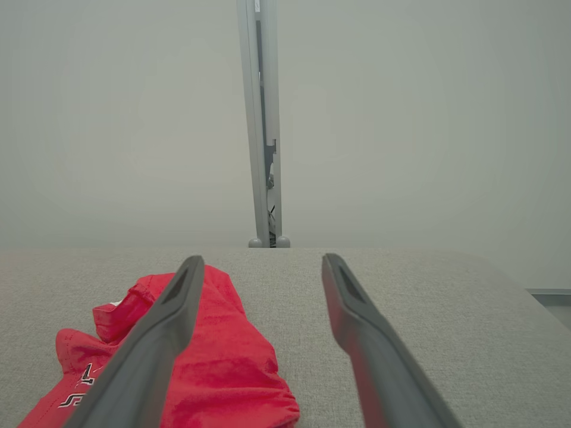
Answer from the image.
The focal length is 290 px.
[request] How far is the spot at x=523, y=408 from where the picture was taken (millimeters)?
[reply] Around 251 mm.
[request] From the camera, how far is the spot at x=353, y=162 (millimeters)?
[reply] Around 724 mm.
[request] Depth-wise, how much farther is the spot at x=499, y=126 than the spot at x=359, y=342 (millimeters)?
[reply] Around 599 mm.
[request] Pick the farther one: the spot at x=544, y=241 or the spot at x=401, y=57.
[reply] The spot at x=544, y=241.
[request] Less than 1000 mm from the camera: is that where the spot at x=375, y=219 is?
[reply] Yes.
[request] I'd like to know the distance between the spot at x=499, y=126 and the spot at x=401, y=57. Use millimeters.
[reply] Around 267 mm.
[request] How far is the spot at x=353, y=162 located from the spot at x=544, y=241 (millimeters)?
[reply] Around 531 mm.
